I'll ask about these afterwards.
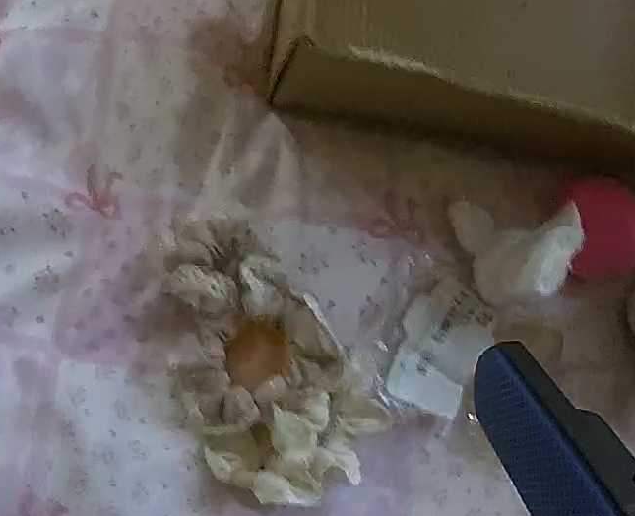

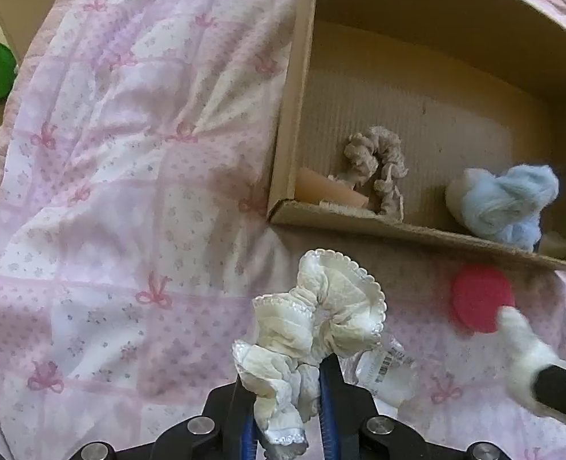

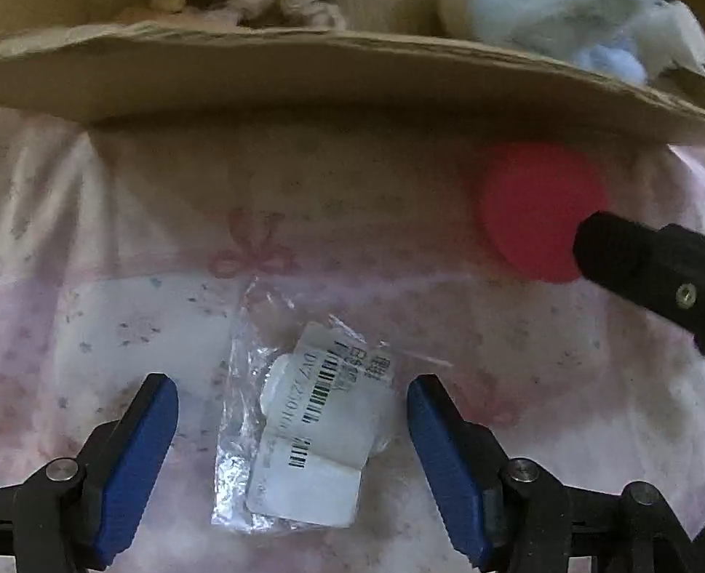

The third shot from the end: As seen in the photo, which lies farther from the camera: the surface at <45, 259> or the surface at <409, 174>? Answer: surface at <409, 174>
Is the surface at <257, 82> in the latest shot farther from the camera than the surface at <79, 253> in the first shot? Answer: No
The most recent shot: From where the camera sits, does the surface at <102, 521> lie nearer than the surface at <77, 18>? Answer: Yes
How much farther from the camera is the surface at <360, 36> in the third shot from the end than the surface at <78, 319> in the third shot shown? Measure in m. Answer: 0.155
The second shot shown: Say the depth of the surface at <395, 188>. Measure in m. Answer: 0.244
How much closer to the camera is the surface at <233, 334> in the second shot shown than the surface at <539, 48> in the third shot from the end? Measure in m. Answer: 0.092
